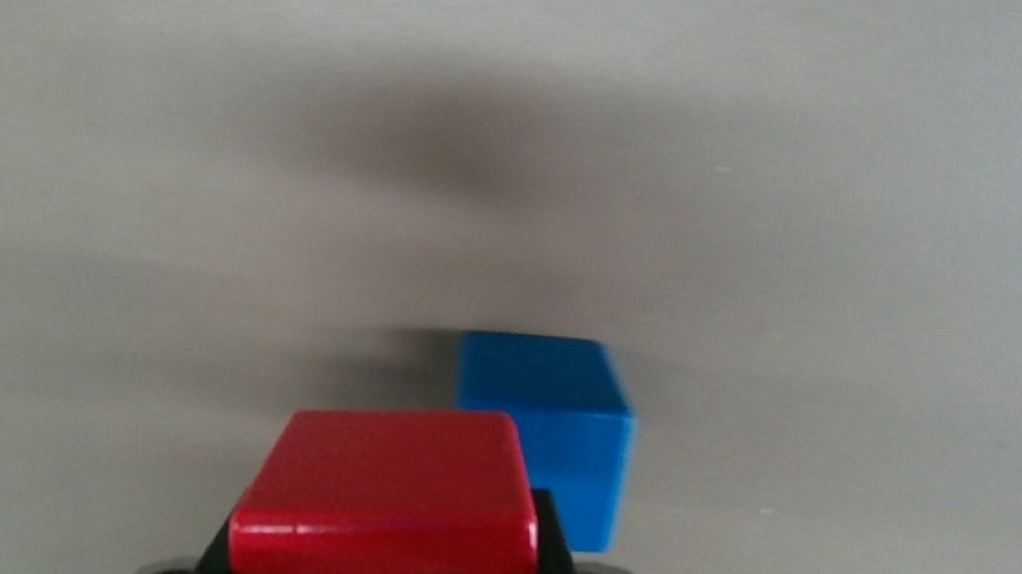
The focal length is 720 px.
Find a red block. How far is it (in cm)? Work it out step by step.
Pixel: (385, 522)
Opposite edges: (231, 559), (536, 559)
Size in the image = 536 - 231 = 305 px
Actual size ≈ 5.1 cm
Depth = focal length * actual size / size in the image = 720 * 5.1 / 305 = 12.0 cm
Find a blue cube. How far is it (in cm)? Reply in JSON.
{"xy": [554, 383], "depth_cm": 21.7}
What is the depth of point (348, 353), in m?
0.250
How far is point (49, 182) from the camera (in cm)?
23.3
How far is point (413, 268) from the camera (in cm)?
23.9
